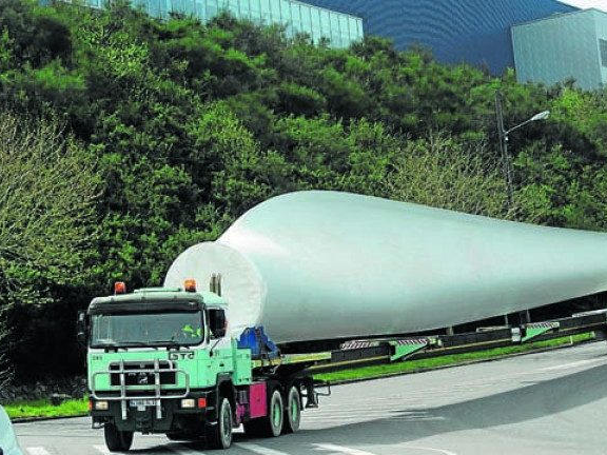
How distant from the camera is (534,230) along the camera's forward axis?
27.3 m

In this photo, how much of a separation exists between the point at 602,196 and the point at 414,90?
47.9 feet

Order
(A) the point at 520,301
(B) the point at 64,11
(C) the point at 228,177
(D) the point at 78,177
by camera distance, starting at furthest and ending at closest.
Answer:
1. (B) the point at 64,11
2. (C) the point at 228,177
3. (D) the point at 78,177
4. (A) the point at 520,301

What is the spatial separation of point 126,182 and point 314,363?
77.7 ft

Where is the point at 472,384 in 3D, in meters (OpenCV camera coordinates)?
(4.63, 4.32, 29.34)

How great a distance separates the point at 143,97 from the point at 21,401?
17.7m

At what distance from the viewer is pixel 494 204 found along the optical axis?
49477 mm

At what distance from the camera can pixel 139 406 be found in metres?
17.8

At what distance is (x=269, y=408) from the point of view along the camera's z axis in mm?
19874

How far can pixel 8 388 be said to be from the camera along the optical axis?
38009 millimetres

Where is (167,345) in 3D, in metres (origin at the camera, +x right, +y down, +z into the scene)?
(-2.24, 1.95, 17.82)

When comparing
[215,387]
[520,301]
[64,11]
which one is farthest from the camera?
[64,11]

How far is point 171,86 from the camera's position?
5063cm

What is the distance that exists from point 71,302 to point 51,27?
19282 millimetres

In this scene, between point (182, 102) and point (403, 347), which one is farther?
point (182, 102)

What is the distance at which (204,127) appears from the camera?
4811cm

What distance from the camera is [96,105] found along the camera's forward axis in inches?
1831

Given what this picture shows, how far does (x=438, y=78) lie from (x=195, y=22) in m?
20.2

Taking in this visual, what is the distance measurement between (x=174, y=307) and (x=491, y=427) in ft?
20.0

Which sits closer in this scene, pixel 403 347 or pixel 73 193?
pixel 403 347

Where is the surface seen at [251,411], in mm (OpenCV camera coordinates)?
(-918, 3243, 19042)

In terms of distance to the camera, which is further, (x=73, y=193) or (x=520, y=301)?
(x=73, y=193)

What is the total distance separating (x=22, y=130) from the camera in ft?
130
